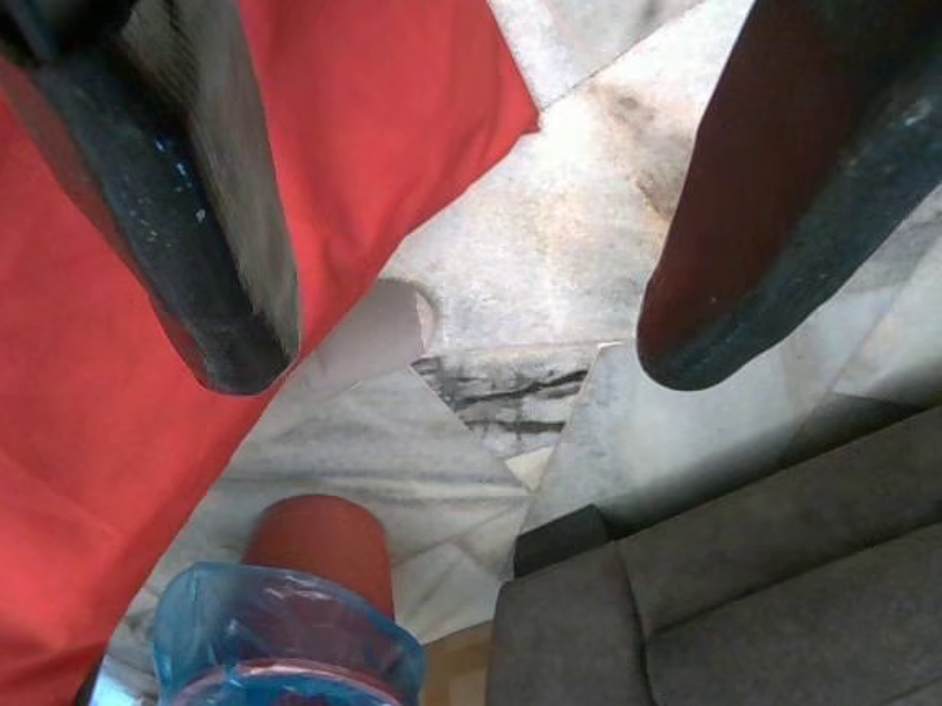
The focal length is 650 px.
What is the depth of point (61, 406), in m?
0.338
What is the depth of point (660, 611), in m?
0.693
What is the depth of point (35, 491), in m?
0.334
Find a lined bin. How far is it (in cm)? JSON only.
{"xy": [294, 669], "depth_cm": 63.1}
